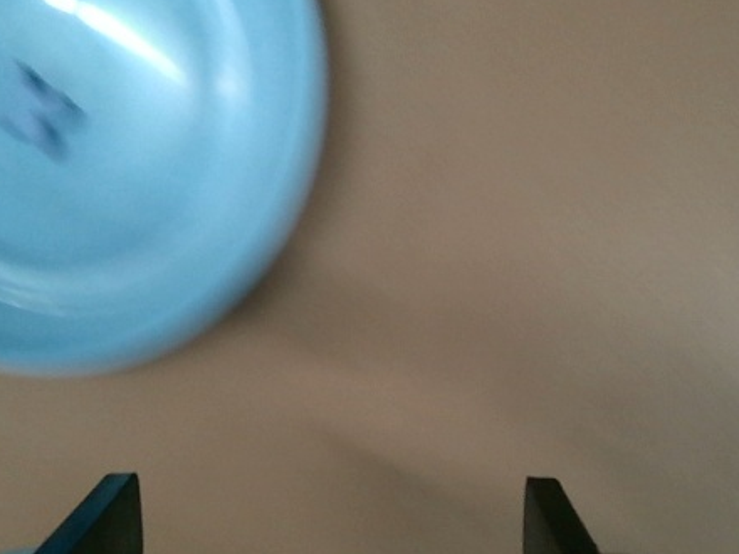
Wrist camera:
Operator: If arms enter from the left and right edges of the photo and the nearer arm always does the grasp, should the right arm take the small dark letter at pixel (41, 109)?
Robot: no
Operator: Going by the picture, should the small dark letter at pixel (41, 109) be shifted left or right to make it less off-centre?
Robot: right
